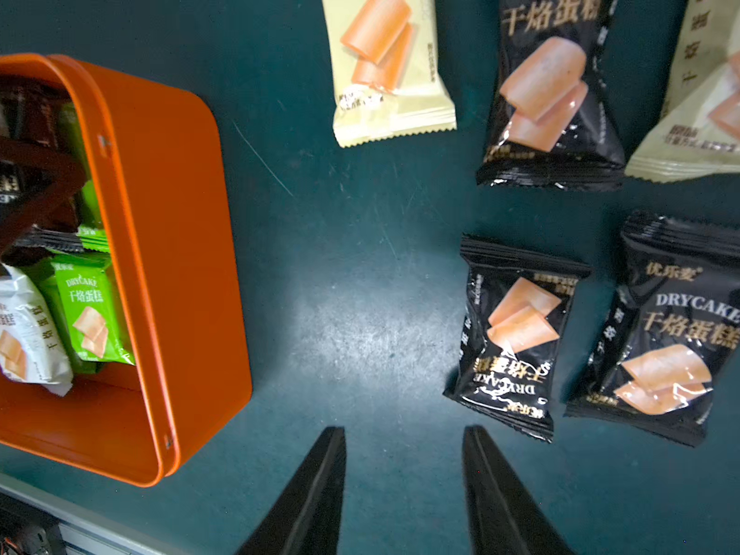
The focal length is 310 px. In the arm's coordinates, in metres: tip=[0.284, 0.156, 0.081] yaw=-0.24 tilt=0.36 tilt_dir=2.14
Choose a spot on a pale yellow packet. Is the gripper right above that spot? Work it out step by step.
Pale yellow packet: pixel (391, 95)
Where the gripper would land: (437, 347)
Error right in the picture ≈ -0.022 m
Error up in the picture ≈ 0.110 m
Picture right, in the arm's axes = (cos(yaw), sin(yaw)) = (cos(-0.24), sin(-0.24)) = (0.971, -0.238)
Picture up, in the arm's axes = (-sin(yaw), cos(yaw)) = (0.238, 0.971)
Move = error right × picture right + error up × picture up = -0.022 × (0.971, -0.238) + 0.110 × (0.238, 0.971) = (0.005, 0.112) m
Goal = tip + move = (0.284, 0.156) + (0.005, 0.112) = (0.289, 0.268) m
Length of the move = √(0.005² + 0.112²) = 0.112 m
Lined up (within 0.02 m)? 0.112 ≥ 0.02, so no
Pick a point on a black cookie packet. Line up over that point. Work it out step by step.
Black cookie packet: pixel (554, 145)
Where the gripper would land: (437, 347)
Error right in the picture ≈ 0.042 m
Error up in the picture ≈ 0.089 m
Picture right, in the arm's axes = (cos(yaw), sin(yaw)) = (cos(-0.24), sin(-0.24)) = (0.971, -0.238)
Picture up, in the arm's axes = (-sin(yaw), cos(yaw)) = (0.238, 0.971)
Move = error right × picture right + error up × picture up = 0.042 × (0.971, -0.238) + 0.089 × (0.238, 0.971) = (0.062, 0.076) m
Goal = tip + move = (0.284, 0.156) + (0.062, 0.076) = (0.346, 0.232) m
Length of the move = √(0.062² + 0.076²) = 0.098 m
Lined up to begin with (within 0.02 m)? 0.098 ≥ 0.02, so no
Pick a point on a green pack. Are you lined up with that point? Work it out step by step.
Green pack: pixel (86, 278)
Where the gripper would land: (437, 347)
Error right in the picture ≈ -0.199 m
Error up in the picture ≈ 0.028 m
Picture right, in the arm's axes = (cos(yaw), sin(yaw)) = (cos(-0.24), sin(-0.24)) = (0.971, -0.238)
Picture up, in the arm's axes = (-sin(yaw), cos(yaw)) = (0.238, 0.971)
Move = error right × picture right + error up × picture up = -0.199 × (0.971, -0.238) + 0.028 × (0.238, 0.971) = (-0.187, 0.075) m
Goal = tip + move = (0.284, 0.156) + (-0.187, 0.075) = (0.097, 0.231) m
Length of the move = √((-0.187)² + 0.075²) = 0.201 m
Lined up (within 0.02 m)? 0.201 ≥ 0.02, so no
